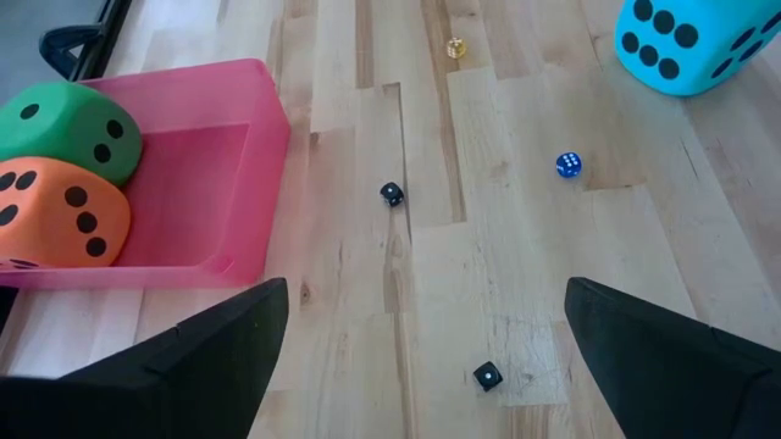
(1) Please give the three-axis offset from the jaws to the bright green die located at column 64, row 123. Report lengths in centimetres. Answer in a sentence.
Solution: I'd say 28.2 centimetres to the left, 2.3 centimetres up and 23.3 centimetres forward.
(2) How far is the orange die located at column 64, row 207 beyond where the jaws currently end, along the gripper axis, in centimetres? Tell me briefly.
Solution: The orange die located at column 64, row 207: 18.6 centimetres.
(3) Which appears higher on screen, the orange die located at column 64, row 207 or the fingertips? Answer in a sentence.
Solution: The orange die located at column 64, row 207 is higher in the image.
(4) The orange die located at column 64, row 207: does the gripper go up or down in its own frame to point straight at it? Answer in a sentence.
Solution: To aim directly at the orange die located at column 64, row 207, the end effector must shift, in its own frame, down.
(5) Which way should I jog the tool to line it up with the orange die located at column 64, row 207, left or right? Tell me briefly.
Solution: Confirmed: left.
